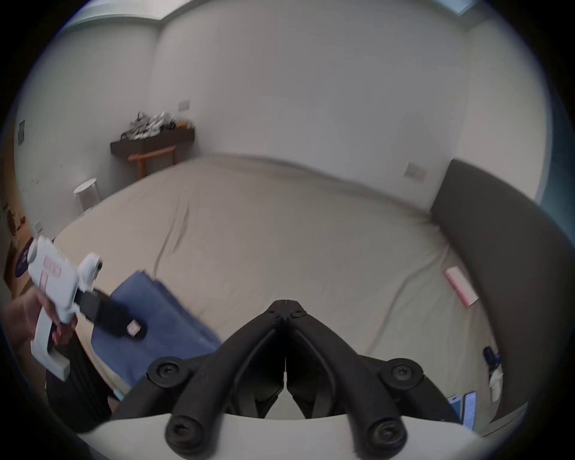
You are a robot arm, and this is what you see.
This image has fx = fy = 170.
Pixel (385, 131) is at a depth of 94 cm.
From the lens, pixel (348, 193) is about 102 cm away.
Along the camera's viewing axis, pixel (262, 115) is 114 cm out.
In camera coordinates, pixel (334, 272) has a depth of 48 cm.
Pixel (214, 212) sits 63 cm from the camera.
